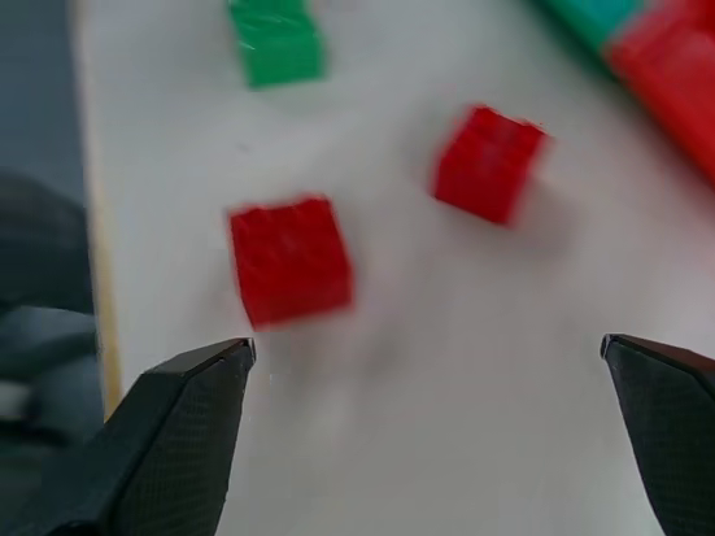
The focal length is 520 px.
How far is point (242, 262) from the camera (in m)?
0.14
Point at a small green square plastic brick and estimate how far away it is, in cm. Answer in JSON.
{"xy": [278, 38], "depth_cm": 19.9}
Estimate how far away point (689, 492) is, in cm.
7.4
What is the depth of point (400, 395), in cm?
14.9
